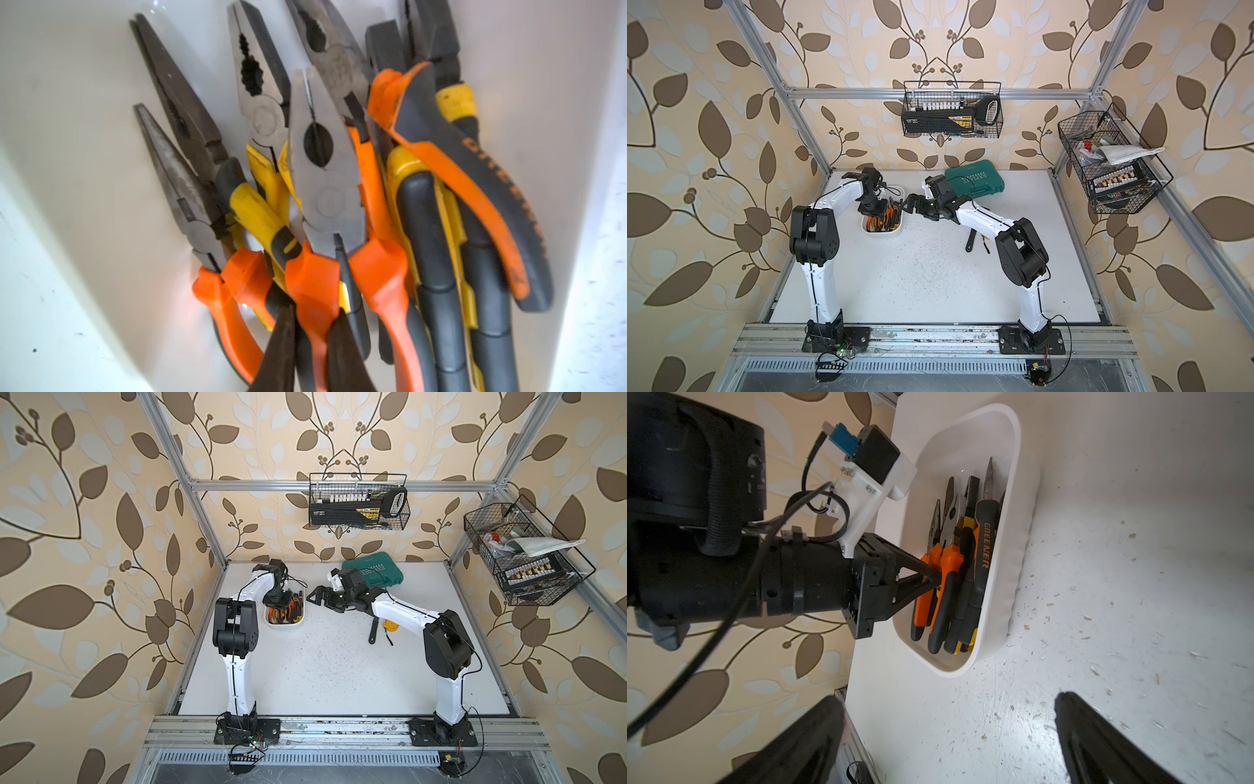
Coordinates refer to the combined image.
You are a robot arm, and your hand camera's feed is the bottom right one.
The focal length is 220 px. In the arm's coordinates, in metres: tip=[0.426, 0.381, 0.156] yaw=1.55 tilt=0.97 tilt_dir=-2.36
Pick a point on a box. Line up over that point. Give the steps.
Box: at (1024, 528)
Going straight down, the gripper lands at: (1064, 665)
Offset right in the image ≈ -0.021 m
Offset up in the image ≈ 0.118 m
Image right, in the arm's axes = (cos(yaw), sin(yaw)) = (cos(1.55), sin(1.55)) = (0.021, 1.000)
Image up, in the arm's axes = (-sin(yaw), cos(yaw)) = (-1.000, 0.021)
Move = offset right × image right + offset up × image up = -0.021 × (0.021, 1.000) + 0.118 × (-1.000, 0.021) = (-0.118, -0.019) m
New position = tip + move = (0.426, 0.381) + (-0.118, -0.019) = (0.308, 0.362) m
Distance to move = √((-0.118)² + (-0.019)²) = 0.120 m
Already lined up (within 0.02 m)? 0.120 ≥ 0.02, so no
